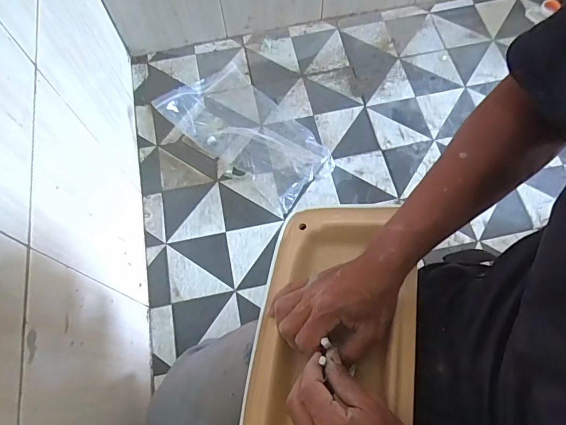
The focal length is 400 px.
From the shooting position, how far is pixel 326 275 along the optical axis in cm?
43.9

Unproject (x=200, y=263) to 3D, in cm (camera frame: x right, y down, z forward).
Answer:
(-16.9, 10.4, 81.7)

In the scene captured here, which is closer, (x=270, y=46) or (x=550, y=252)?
(x=550, y=252)

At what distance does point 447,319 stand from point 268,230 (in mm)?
463

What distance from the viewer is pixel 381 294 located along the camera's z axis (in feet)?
1.31

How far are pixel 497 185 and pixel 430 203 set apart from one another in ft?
0.22

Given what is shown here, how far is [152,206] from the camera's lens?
0.88 m

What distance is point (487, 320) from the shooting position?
358 mm

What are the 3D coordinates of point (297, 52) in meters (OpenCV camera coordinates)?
(0.037, -0.423, 1.057)

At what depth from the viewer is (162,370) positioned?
2.399 feet

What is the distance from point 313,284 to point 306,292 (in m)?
0.01

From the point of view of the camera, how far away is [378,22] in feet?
3.55

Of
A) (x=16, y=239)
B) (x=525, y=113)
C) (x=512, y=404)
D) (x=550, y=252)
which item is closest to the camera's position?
(x=550, y=252)

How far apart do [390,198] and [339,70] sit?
1.245ft

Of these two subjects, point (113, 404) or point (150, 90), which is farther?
point (150, 90)

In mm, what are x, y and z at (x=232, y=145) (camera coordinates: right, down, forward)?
(-114, -152, 906)

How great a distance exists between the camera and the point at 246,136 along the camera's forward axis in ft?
2.99

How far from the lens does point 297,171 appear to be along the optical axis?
2.926 feet

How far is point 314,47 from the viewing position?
3.470 feet

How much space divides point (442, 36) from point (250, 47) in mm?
513

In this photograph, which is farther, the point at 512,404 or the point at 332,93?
the point at 332,93

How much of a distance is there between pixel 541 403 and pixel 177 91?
2.928 ft

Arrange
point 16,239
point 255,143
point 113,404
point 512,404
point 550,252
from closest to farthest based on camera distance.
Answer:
point 550,252 → point 512,404 → point 16,239 → point 113,404 → point 255,143
